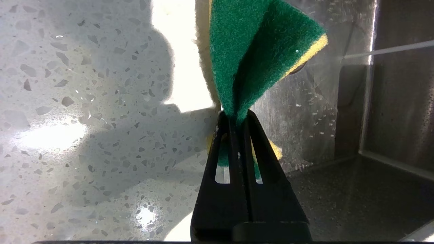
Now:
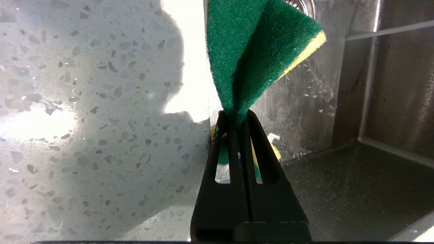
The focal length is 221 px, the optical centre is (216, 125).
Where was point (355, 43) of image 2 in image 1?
[352, 61]
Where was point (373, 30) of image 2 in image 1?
[370, 50]
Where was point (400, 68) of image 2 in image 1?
[396, 85]
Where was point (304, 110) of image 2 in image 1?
[305, 123]
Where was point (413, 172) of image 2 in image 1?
[412, 184]
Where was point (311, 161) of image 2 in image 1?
[313, 173]
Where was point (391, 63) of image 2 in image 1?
[388, 79]
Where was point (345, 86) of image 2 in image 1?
[344, 101]
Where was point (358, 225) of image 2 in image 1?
[357, 234]
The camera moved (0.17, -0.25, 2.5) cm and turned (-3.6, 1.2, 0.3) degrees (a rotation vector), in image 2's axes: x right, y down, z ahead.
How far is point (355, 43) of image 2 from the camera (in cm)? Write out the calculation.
Match in image 1: (352, 61)
Lens distortion: small
Corrected for the turn = (352, 61) rotated by (3.6, -1.2, -0.3) degrees = (348, 46)
Parallax in x = 348 - 355 = -7 px, too small to triangulate
Depth ≈ 42.8 cm
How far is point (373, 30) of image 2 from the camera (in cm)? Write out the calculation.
Match in image 1: (370, 50)
Lens distortion: small
Corrected for the turn = (370, 50) rotated by (3.6, -1.2, -0.3) degrees = (366, 35)
Parallax in x = 366 - 373 = -7 px, too small to triangulate
Depth ≈ 43.4 cm
